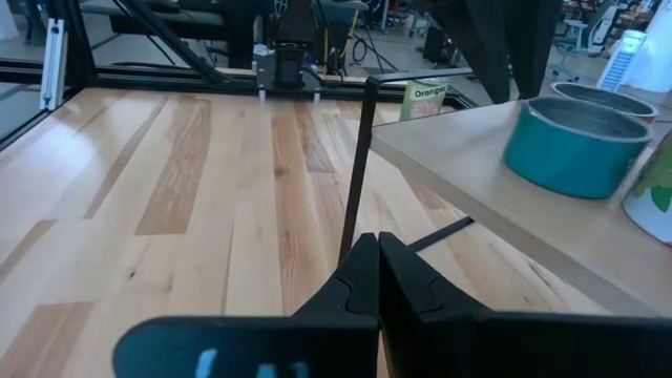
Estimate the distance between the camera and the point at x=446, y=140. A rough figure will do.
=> It's 9 in away.
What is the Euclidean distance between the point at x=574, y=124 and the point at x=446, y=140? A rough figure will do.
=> That's roughly 3 in.
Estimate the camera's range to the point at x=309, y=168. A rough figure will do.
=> Maybe 18 in.
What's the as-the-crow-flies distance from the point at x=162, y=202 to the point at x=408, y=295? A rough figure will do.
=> I'd say 14 in.
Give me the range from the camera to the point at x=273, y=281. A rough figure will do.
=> Maybe 12 in.
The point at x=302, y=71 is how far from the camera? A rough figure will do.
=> About 27 in from the camera.
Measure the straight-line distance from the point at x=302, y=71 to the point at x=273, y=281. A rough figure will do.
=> Straight line: 20 in.
